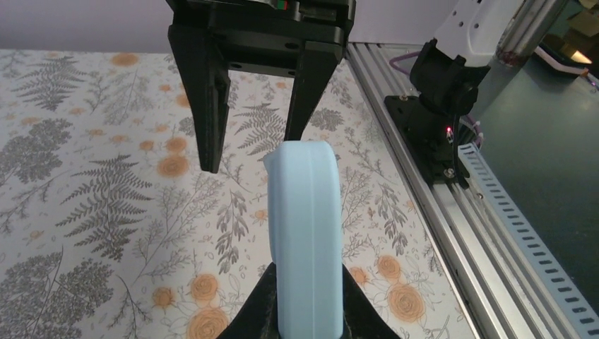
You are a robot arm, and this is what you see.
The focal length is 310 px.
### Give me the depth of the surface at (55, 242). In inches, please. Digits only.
12.7

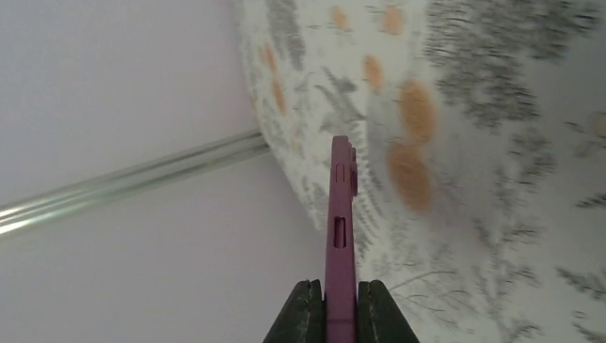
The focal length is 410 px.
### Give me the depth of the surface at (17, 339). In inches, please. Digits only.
17.5

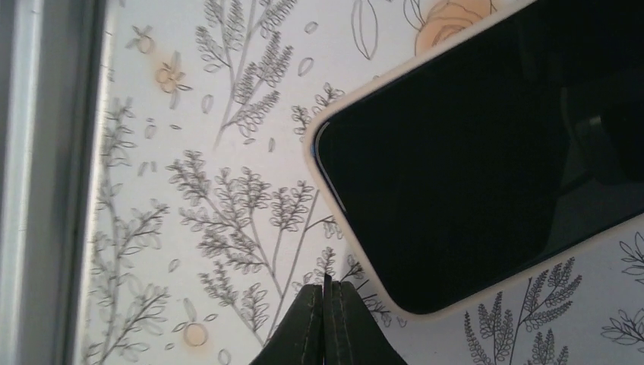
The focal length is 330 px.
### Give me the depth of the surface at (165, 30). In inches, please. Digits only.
4.5

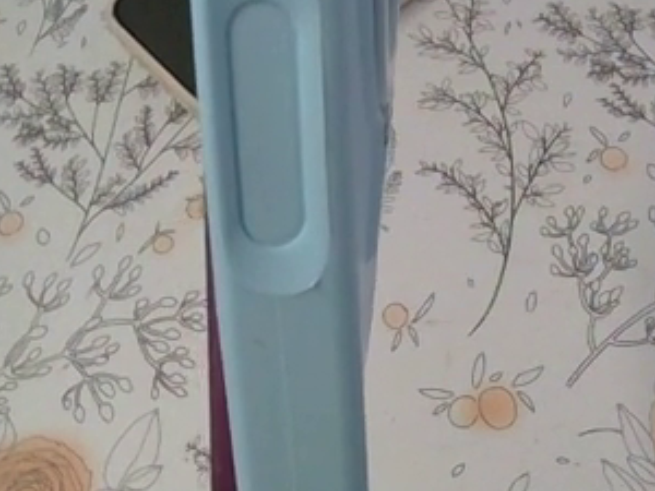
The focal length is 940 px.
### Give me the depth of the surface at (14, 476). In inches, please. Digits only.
11.3

